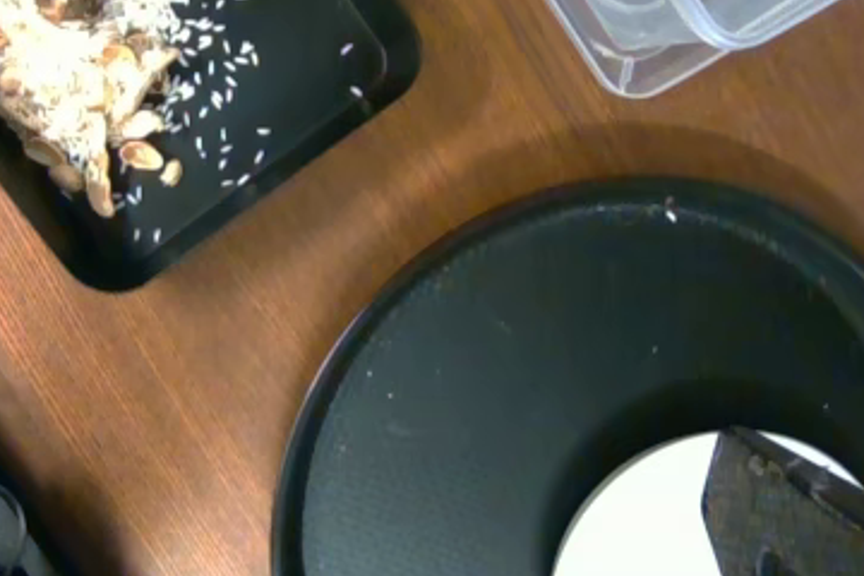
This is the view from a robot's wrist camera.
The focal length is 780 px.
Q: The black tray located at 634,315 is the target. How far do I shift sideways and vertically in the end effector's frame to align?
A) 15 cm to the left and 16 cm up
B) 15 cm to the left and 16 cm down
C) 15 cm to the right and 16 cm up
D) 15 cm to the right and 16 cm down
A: D) 15 cm to the right and 16 cm down
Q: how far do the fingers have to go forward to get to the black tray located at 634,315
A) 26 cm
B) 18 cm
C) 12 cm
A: A) 26 cm
